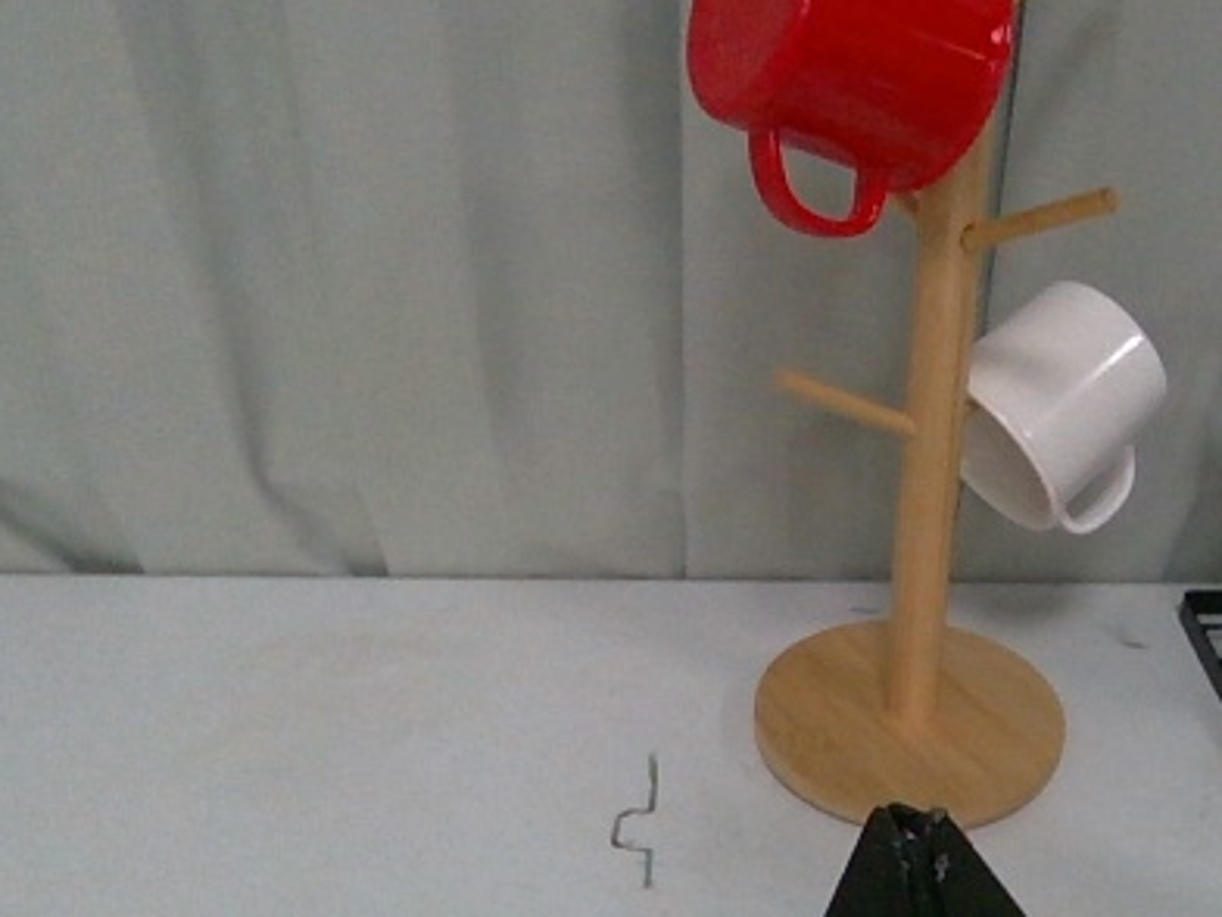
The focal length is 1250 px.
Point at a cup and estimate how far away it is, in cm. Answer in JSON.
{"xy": [852, 35], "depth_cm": 32.4}
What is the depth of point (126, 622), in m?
0.577
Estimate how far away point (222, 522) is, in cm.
57.9
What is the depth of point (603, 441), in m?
0.550
